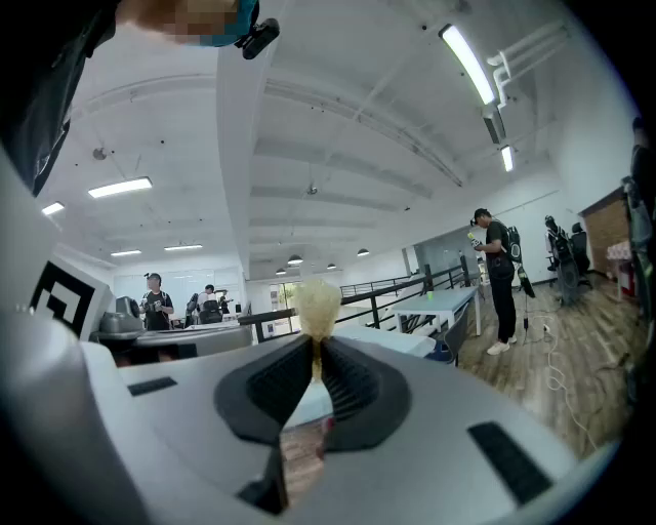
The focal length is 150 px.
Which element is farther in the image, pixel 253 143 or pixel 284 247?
pixel 284 247

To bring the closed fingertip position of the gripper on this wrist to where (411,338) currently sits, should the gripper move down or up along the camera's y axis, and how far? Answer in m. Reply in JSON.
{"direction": "down", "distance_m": 0.432}

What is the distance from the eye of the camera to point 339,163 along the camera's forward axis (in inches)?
111.26

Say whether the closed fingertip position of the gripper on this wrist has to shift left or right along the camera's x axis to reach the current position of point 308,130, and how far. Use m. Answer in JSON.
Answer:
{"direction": "left", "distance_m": 0.185}

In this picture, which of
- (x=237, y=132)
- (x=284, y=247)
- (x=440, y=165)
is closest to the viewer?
(x=237, y=132)

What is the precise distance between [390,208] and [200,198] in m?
5.86

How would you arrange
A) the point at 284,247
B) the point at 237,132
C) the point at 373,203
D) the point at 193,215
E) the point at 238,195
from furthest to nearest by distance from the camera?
the point at 284,247 → the point at 373,203 → the point at 193,215 → the point at 238,195 → the point at 237,132

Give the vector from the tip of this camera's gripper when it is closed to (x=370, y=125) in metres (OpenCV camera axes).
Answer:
(0.746, -2.039, 1.672)

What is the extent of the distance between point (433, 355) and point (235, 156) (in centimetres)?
218.7

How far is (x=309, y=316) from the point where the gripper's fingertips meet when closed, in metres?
0.01

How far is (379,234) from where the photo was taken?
645.4 centimetres

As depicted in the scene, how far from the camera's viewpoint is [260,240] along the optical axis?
566.4cm

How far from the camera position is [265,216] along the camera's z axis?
4.41 meters

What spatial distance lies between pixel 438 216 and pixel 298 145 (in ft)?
16.20

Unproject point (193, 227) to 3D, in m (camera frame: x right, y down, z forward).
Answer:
(-3.632, -0.978, 3.661)

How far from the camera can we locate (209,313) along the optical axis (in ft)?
7.86

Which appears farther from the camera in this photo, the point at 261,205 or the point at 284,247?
the point at 284,247

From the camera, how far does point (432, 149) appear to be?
2268 mm

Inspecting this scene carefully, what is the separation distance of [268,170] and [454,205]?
5.51m

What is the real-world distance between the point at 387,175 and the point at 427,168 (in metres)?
1.10

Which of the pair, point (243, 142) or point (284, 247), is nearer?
point (243, 142)

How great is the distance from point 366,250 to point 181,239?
21.901 ft

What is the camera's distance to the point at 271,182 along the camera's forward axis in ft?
10.41

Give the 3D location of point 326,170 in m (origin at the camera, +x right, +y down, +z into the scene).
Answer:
(0.139, -1.961, 3.075)

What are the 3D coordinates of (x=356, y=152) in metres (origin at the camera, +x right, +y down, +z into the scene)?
(0.710, -2.143, 2.639)

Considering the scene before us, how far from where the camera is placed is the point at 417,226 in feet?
16.79

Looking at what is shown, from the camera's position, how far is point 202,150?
1.80m
